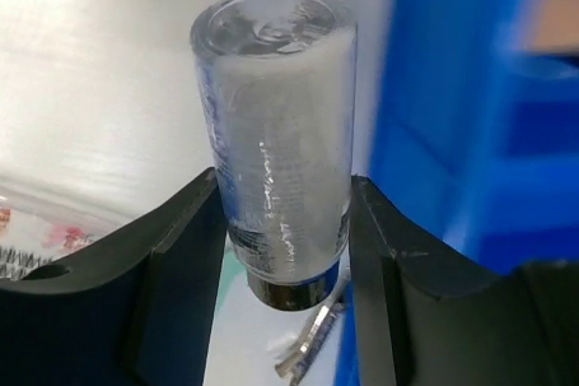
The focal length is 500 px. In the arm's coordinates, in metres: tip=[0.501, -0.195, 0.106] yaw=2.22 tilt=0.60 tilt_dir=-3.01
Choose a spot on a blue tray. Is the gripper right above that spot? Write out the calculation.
Blue tray: pixel (538, 159)
Where the gripper would land: (285, 182)
Error right in the image ≈ 0.113 m
Error up in the image ≈ -0.015 m (measured in the arm's xy plane; from this camera angle, the point appears above the landing spot)
Image right, in the arm's axes = (cos(yaw), sin(yaw)) = (cos(2.22), sin(2.22)) = (-0.605, 0.797)
Image up, in the arm's axes = (-sin(yaw), cos(yaw)) = (-0.797, -0.605)
Move = error right · image right + error up · image up = 0.113 · (-0.605, 0.797) + (-0.015) · (-0.797, -0.605) = (-0.056, 0.099) m
Goal = tip + move = (0.501, -0.195) + (-0.056, 0.099) = (0.445, -0.096) m
Distance to move = √((-0.056)² + 0.099²) = 0.114 m
Lined up (within 0.02 m)? 0.114 ≥ 0.02, so no
